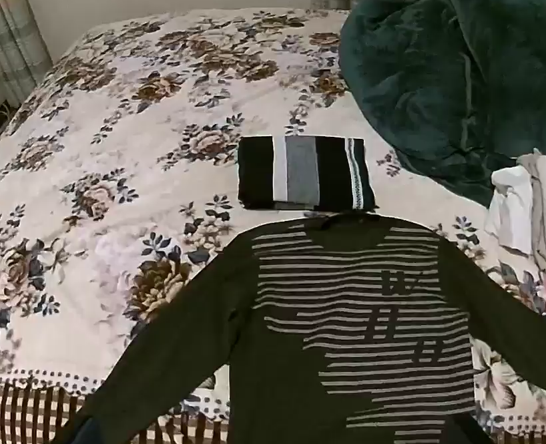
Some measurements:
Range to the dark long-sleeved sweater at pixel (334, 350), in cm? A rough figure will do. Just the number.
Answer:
79
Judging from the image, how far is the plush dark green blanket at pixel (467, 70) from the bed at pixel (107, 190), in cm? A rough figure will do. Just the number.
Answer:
111
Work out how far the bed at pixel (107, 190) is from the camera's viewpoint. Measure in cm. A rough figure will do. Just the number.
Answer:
111
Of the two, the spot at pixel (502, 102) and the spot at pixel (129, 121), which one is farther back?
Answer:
spot at pixel (129, 121)
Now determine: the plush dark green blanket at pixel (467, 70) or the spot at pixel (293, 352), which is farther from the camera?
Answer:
plush dark green blanket at pixel (467, 70)
